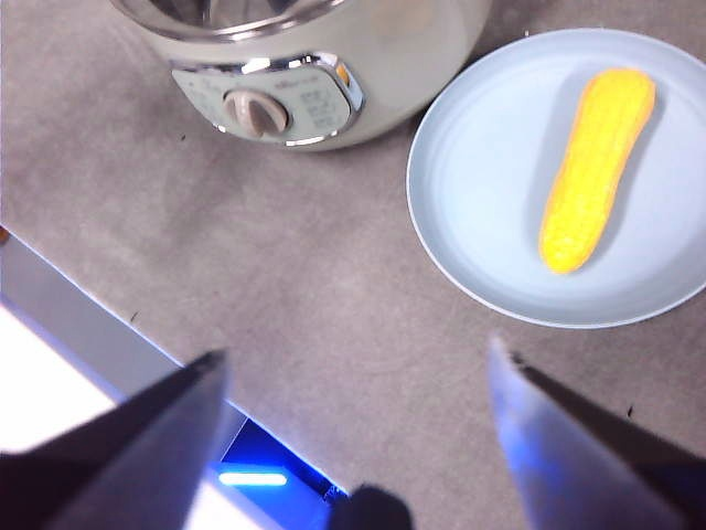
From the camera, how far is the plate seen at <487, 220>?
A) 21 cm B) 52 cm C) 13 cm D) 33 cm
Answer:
D
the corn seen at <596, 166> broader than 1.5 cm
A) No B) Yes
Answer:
B
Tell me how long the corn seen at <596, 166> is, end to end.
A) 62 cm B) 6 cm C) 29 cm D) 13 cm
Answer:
D
